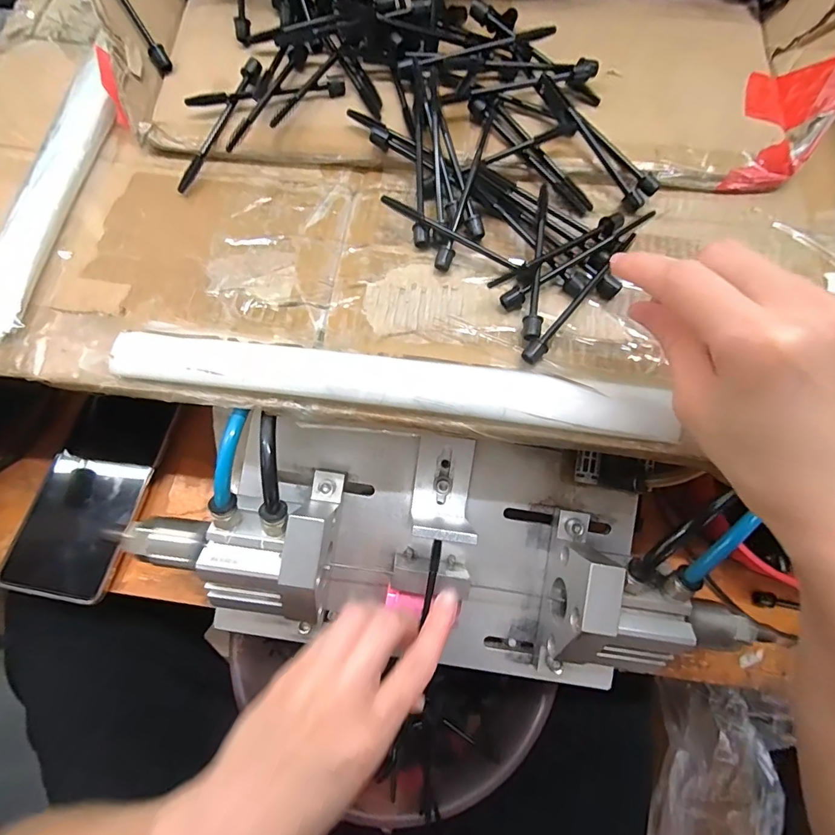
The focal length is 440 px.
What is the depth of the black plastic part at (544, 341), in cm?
24.4
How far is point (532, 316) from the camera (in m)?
0.244
